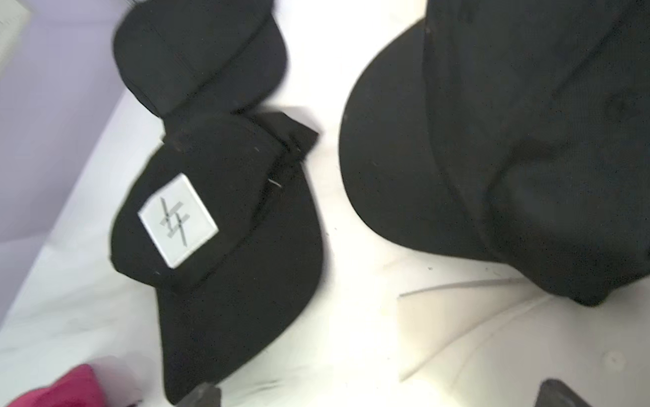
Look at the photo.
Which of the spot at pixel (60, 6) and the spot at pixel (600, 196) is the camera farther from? the spot at pixel (60, 6)
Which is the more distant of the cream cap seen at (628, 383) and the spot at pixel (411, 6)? the spot at pixel (411, 6)
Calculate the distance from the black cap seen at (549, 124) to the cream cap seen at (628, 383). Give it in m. about 0.085m
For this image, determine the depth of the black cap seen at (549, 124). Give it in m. about 0.095m
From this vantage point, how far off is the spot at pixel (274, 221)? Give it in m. about 0.262m
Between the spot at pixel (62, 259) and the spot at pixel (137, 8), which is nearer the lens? the spot at pixel (137, 8)
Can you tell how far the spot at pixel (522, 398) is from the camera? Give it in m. about 0.118m
